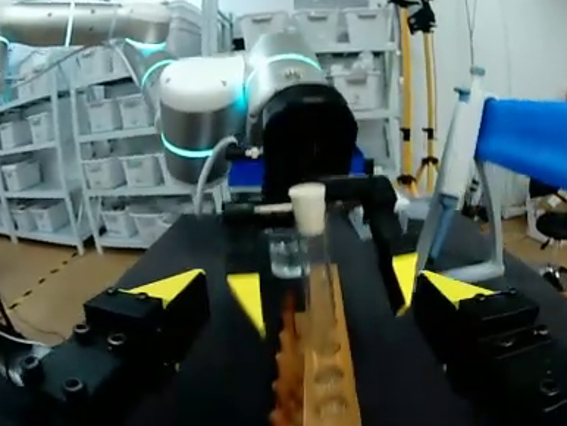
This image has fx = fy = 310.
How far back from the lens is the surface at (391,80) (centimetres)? Approx. 196.5 centimetres
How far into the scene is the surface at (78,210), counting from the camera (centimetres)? Approx. 235.5 centimetres
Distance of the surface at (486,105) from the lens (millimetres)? Approx. 266 millimetres
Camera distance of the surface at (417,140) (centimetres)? Approx. 223.5 centimetres
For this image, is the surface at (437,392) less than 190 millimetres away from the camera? No
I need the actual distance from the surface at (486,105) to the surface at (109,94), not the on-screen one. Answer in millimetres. Approx. 2790 millimetres
